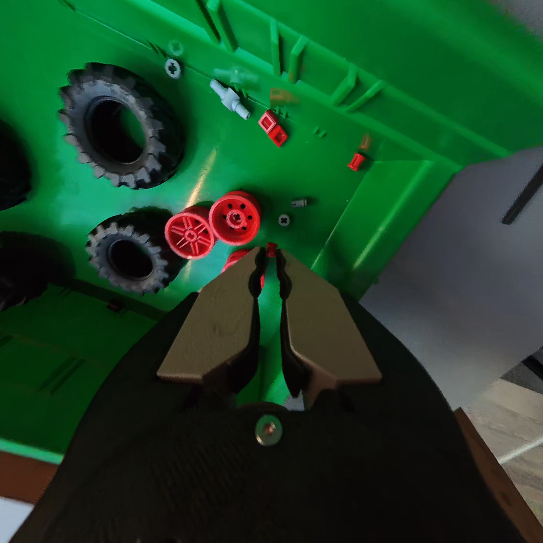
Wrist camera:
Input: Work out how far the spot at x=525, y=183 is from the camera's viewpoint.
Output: 13.9cm
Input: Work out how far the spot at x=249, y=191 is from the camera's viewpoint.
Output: 14.8cm
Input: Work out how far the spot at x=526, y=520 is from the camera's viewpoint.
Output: 48.1cm
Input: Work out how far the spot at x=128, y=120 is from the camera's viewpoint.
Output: 13.1cm
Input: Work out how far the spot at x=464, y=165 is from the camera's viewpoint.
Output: 8.6cm
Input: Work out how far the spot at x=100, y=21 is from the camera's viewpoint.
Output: 11.4cm
